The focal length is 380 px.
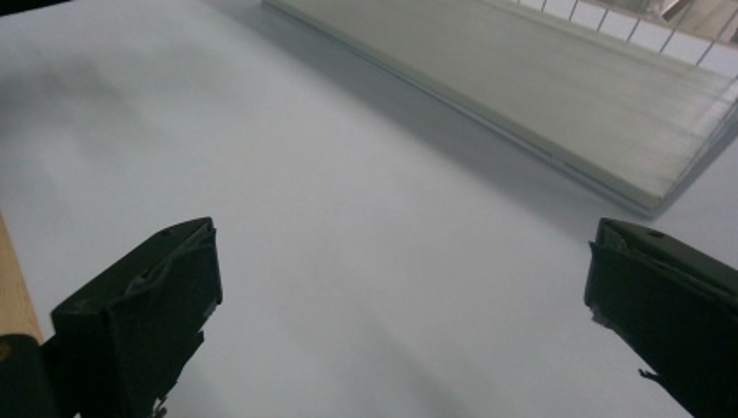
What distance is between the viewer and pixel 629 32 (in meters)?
0.316

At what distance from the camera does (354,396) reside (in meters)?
0.159

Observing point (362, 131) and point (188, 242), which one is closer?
point (188, 242)

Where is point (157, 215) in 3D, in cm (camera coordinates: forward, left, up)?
(22.5, 12.6, -0.3)

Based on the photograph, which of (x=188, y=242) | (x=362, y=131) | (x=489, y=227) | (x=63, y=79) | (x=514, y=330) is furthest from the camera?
(x=63, y=79)

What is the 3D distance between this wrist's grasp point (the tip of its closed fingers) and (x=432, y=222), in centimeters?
10.4

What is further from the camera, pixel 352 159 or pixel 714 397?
pixel 352 159

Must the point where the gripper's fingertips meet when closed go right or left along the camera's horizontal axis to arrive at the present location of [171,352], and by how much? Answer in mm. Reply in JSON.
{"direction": "left", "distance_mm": 45}

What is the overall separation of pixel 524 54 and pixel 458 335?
228mm

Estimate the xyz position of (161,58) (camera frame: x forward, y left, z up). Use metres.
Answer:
(0.333, 0.183, 0.135)

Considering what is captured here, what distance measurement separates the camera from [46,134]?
273mm

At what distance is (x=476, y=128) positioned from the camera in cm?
26.1

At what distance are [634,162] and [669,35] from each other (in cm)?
17.1

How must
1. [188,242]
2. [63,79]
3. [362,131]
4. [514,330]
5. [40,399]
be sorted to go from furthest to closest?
[63,79] > [362,131] > [514,330] > [188,242] > [40,399]

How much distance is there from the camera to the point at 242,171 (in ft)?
0.804

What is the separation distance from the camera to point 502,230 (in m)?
0.208

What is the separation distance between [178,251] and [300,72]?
27.1 cm

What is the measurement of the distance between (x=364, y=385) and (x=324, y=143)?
157mm

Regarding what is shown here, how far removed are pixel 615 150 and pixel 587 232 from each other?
0.192 ft

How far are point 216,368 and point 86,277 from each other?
0.094 meters

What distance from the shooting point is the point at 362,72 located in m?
0.309

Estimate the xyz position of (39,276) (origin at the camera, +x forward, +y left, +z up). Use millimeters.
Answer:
(201, 176, -35)

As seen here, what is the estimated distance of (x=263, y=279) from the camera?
19.5cm

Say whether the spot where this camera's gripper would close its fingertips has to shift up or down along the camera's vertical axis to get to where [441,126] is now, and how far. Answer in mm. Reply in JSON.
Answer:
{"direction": "up", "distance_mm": 67}

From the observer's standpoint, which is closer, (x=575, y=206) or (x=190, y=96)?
(x=575, y=206)

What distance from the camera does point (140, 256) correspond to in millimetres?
71

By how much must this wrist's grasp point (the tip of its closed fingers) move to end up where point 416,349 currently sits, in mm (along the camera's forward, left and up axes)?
(58, -13, -55)
